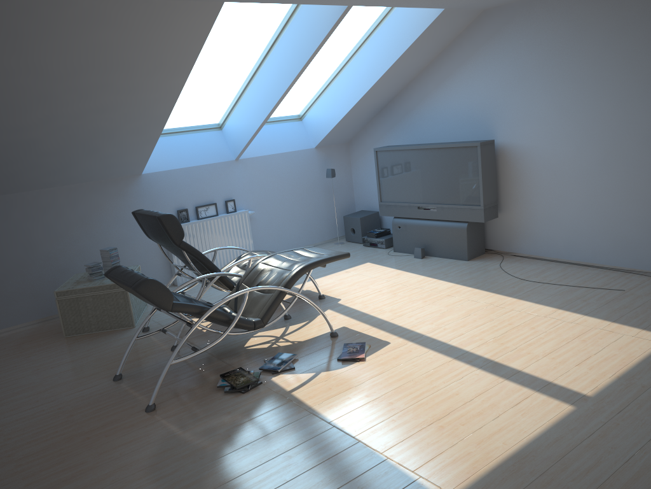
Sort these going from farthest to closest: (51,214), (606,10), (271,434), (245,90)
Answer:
(245,90) → (51,214) → (606,10) → (271,434)

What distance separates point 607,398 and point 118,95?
4.73 m

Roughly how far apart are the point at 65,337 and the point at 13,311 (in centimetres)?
95

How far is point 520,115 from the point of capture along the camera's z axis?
21.4 ft

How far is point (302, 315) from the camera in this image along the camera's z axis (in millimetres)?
5743

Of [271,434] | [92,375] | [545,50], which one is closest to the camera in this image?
[271,434]

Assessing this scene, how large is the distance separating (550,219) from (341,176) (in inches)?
139

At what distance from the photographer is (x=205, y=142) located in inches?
304

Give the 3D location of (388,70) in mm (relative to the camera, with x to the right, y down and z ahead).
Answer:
(797, -2190, 7100)

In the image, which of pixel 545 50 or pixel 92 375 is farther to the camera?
pixel 545 50

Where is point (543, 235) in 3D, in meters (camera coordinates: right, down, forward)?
(2.56, -0.11, 6.62)

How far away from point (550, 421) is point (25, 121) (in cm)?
490

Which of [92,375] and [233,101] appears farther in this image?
[233,101]

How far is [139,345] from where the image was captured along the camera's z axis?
17.8ft

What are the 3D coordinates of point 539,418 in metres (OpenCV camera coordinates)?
(1.30, 1.06, 3.43)

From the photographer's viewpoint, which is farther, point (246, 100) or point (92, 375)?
point (246, 100)

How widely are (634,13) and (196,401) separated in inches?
207

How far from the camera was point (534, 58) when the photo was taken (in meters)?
6.23

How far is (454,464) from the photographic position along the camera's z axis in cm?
309

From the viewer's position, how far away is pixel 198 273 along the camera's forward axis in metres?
5.35

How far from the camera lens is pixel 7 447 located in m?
3.83

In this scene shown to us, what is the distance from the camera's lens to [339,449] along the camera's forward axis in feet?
11.0

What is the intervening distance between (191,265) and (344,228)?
12.8ft
